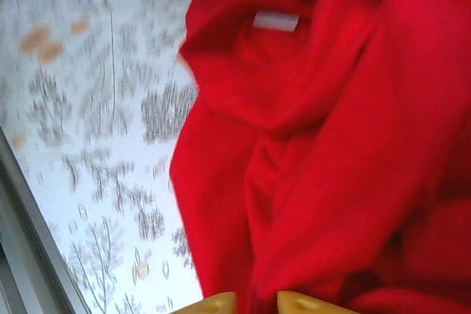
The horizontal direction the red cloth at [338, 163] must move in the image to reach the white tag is left.
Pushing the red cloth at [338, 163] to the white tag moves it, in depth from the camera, farther
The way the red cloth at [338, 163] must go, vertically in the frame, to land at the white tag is up.
